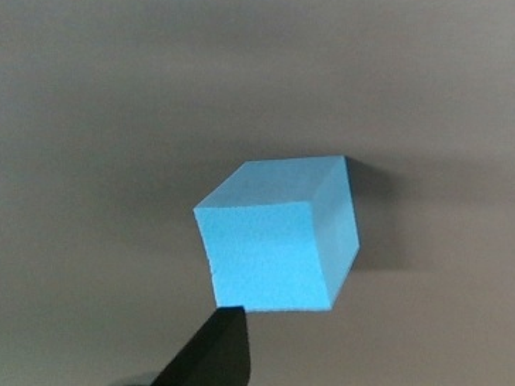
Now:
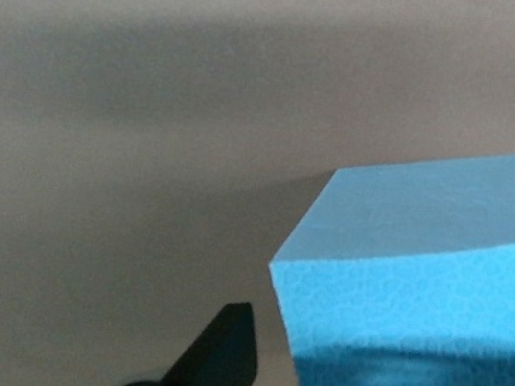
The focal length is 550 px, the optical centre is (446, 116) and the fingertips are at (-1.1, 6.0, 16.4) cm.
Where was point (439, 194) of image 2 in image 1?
[288, 176]
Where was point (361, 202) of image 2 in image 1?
[251, 179]
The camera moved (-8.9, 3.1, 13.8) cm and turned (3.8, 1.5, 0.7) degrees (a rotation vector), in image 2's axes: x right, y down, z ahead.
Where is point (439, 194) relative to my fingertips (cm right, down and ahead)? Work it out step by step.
In image 1: (288, 176)
Lens distortion: small
Without the rotation = (288, 176) rotated by (-3.8, -1.5, -0.7) degrees = (272, 216)
Disparity in x = 272 - 439 = -167 px
Pixels from centre = 272 - 446 = -174 px
Depth = (focal length * move right - pixels from centre * move ahead) / disparity = (550 * (-8.9) - (-174) * 13.8) / (-167) = (-4895 - (-2401.2)) / (-167) = -2493.8 / (-167) = 14.9 cm
Right of the camera = (x - centre x) * depth / focal length = (439 - 446) * 14.9 / 550 = -0.2 cm
Down from the camera = (y - centre y) * depth / focal length = (194 - 116) * 14.9 / 550 = 2.1 cm
From the fingertips = (right, down, depth) - fingertips = (-0.2, 2.1, 14.9) - (-1.1, 6.0, 16.4) = (0.9, -3.9, -1.5) cm
Is that point where the fingertips would close? no
